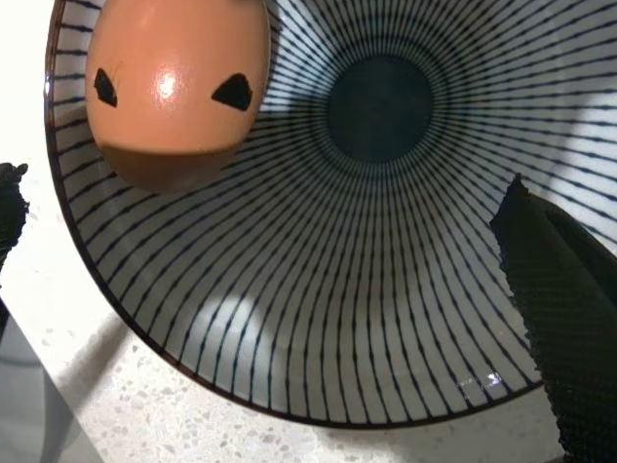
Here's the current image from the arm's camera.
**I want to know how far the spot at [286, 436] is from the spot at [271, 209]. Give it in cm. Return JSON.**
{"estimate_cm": 8.9}

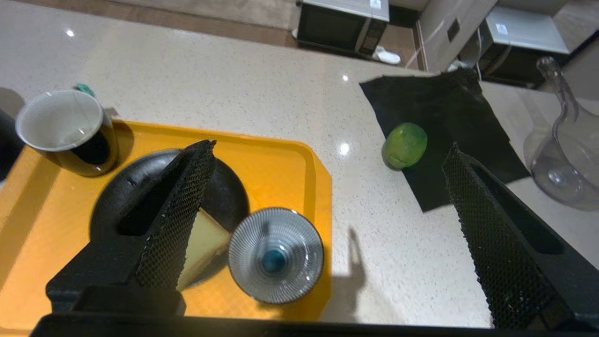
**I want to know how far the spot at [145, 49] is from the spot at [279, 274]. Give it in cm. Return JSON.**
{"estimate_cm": 47.2}

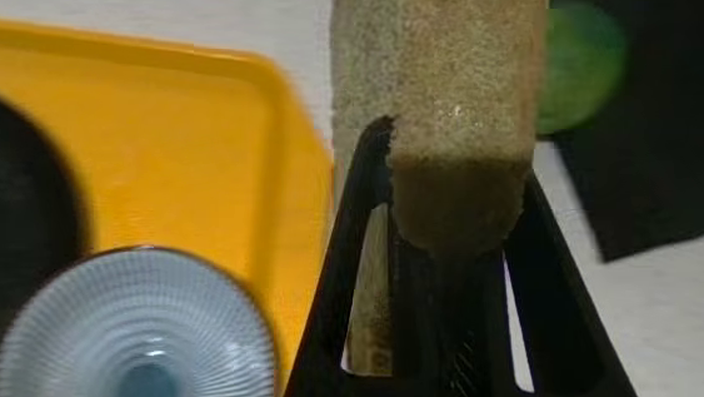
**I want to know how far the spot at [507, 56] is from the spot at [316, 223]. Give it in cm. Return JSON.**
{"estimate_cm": 33.5}

